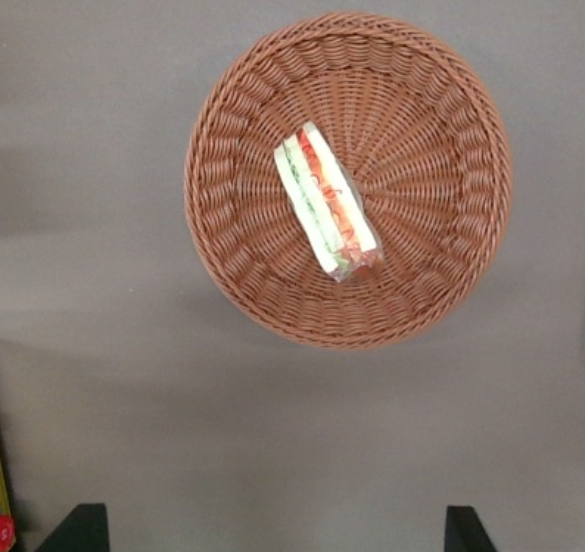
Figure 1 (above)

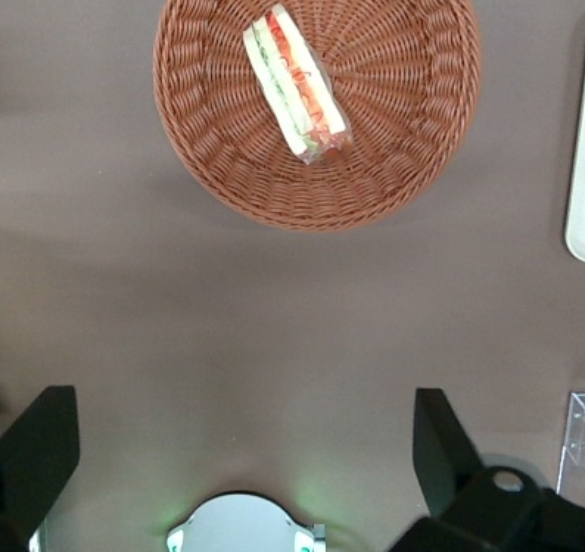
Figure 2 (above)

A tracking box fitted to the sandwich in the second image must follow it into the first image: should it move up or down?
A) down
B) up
A
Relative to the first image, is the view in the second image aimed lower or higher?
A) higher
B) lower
B
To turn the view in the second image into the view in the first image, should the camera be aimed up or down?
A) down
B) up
B
